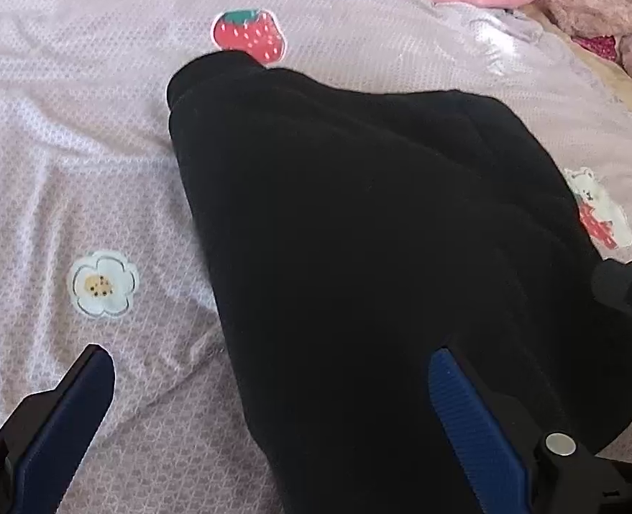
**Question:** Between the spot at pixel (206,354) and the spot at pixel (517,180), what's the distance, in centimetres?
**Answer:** 17.4 centimetres

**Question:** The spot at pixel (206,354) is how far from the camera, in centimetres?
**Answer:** 18.2 centimetres

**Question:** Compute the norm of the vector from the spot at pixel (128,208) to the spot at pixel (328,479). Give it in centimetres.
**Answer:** 16.3 centimetres

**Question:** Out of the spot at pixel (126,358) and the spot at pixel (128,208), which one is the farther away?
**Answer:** the spot at pixel (128,208)

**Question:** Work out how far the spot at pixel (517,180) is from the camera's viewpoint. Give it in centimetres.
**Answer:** 21.2 centimetres

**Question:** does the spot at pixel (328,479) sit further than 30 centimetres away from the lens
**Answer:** no

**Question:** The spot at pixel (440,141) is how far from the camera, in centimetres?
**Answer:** 22.2 centimetres

